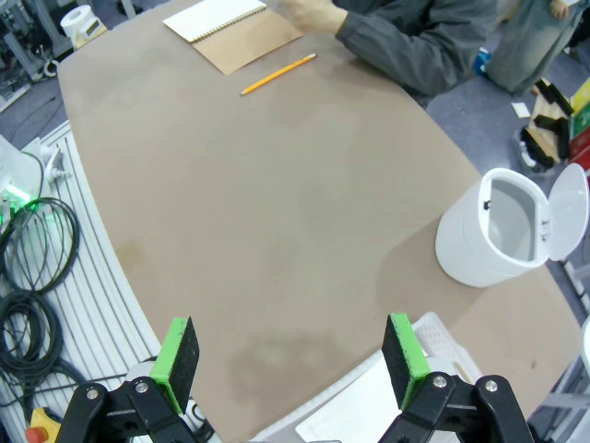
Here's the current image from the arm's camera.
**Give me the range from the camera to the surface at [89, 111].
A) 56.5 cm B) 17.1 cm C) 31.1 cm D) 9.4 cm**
A

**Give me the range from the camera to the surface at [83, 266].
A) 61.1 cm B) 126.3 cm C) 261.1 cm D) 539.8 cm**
A

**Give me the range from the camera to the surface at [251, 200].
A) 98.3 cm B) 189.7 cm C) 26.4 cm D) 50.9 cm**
D

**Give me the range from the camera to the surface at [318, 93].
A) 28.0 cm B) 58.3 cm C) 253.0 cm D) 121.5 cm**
B

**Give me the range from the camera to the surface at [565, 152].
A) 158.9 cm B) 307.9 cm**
A

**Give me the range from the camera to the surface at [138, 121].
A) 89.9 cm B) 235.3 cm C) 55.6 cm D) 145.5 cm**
C

